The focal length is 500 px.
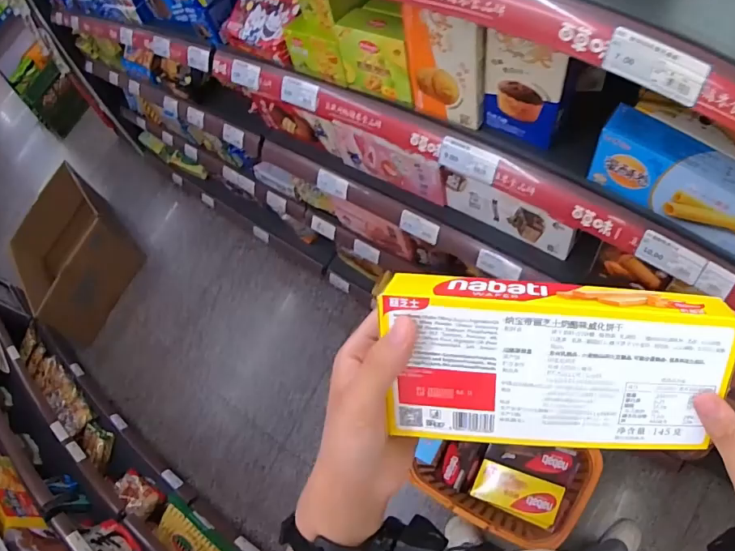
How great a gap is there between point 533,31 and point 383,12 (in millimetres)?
284

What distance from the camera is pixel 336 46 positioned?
618 mm

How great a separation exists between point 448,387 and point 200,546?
138.6 centimetres

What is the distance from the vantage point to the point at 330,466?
27.9 cm

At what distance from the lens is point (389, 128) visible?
0.66m

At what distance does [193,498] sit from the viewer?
1448mm

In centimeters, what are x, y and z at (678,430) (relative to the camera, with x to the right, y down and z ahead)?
(17.2, 8.9, 23.4)

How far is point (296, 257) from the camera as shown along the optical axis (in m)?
1.74

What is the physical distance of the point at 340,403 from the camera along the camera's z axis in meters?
0.27

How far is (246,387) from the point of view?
170.5cm

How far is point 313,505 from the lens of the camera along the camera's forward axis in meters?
0.29

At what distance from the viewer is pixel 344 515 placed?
0.925ft

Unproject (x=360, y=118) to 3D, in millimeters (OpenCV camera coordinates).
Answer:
(-21, -216, 680)

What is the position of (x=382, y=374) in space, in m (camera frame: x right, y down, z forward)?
(0.007, 0.050, 0.257)
